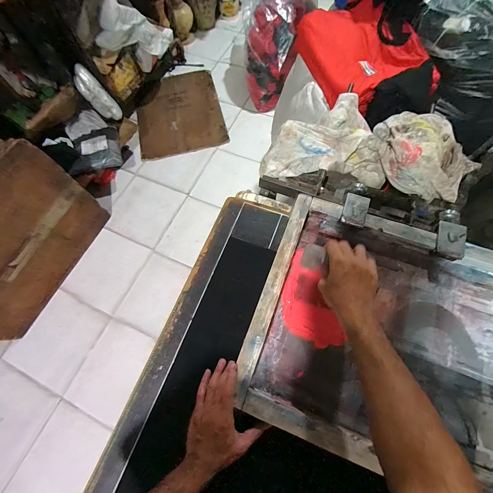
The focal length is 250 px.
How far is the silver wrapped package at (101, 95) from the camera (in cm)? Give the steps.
Endpoints: (74, 67), (120, 120)
Physical size ~ 37.4 cm
Apparent size = sqrt((120 - 74)**2 + (120 - 67)**2) = 70 px
Depth = focal length * physical size / apparent size = 250 * 37.4 / 70 = 133.6 cm
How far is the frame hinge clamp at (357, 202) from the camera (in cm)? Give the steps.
Endpoints: (362, 183), (351, 225)
Physical size ~ 10.0 cm
Apparent size = sqrt((362 - 351)**2 + (225 - 183)**2) = 43 px
Depth = focal length * physical size / apparent size = 250 * 10.0 / 43 = 58.1 cm
